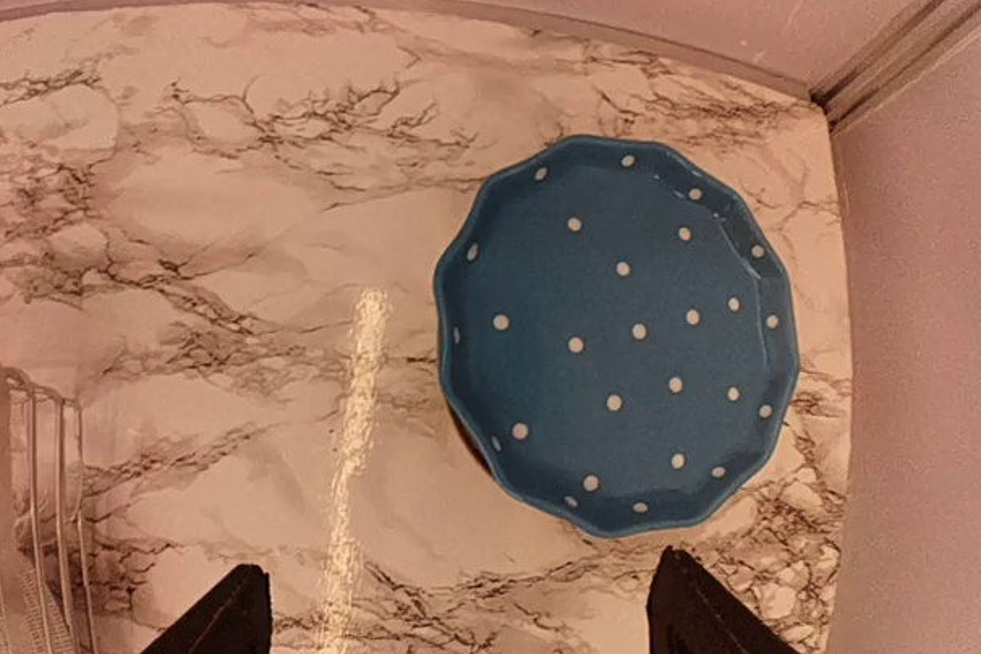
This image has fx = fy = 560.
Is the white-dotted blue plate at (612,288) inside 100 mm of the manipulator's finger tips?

no

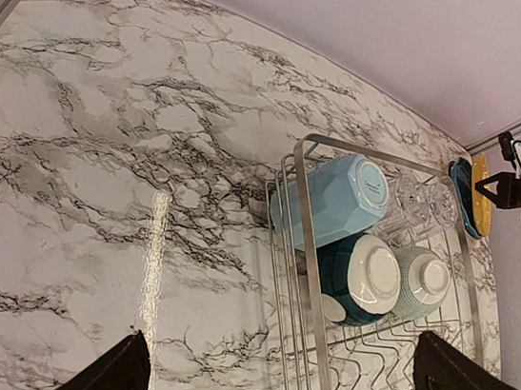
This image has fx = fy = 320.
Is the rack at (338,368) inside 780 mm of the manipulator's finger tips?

yes

